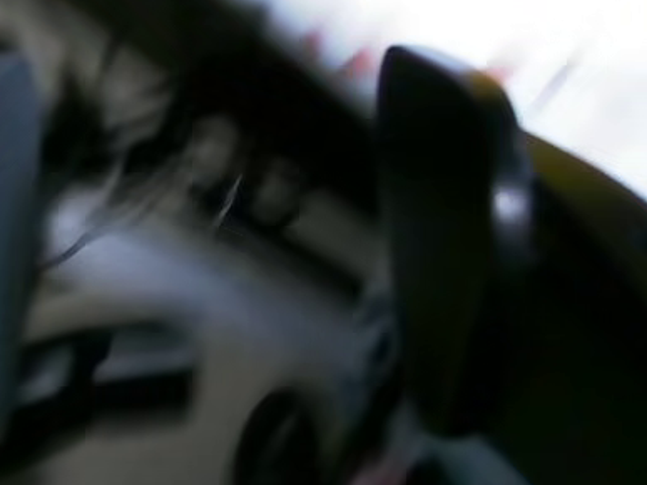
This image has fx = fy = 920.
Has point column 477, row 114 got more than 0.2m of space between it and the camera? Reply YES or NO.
NO.
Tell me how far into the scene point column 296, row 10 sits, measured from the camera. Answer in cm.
I'd say 20.2cm.
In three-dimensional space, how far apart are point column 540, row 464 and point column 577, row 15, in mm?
~162mm
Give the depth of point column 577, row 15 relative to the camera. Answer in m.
Its depth is about 0.230m.
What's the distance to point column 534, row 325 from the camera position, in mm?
Maybe 92mm.
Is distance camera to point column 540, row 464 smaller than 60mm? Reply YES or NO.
NO.
